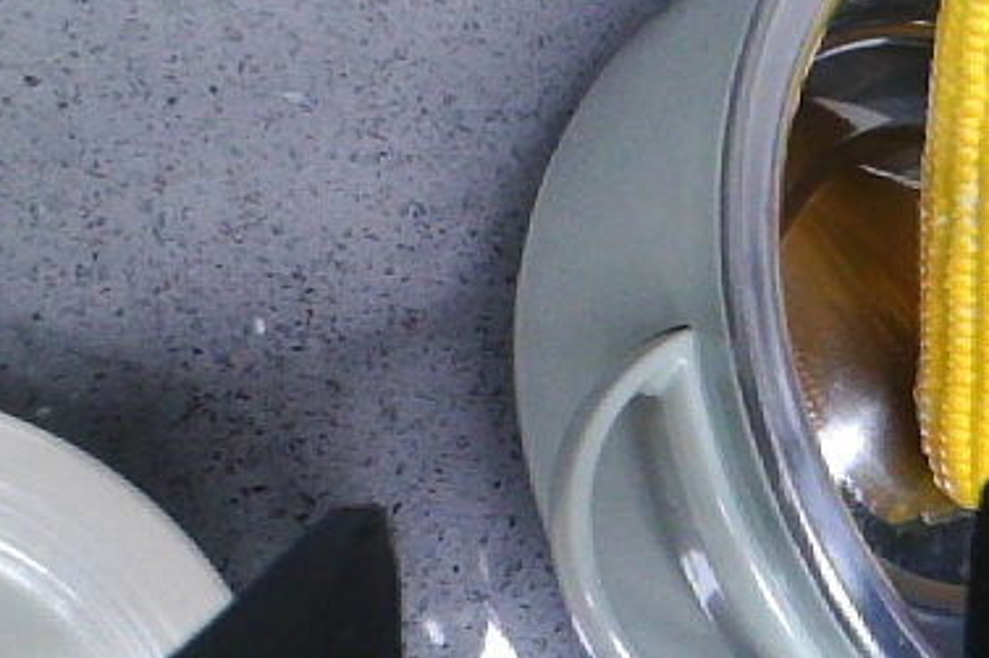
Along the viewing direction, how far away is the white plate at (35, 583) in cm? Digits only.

27.6

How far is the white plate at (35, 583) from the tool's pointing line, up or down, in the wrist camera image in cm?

down: 9.4

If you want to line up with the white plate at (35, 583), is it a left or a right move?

left

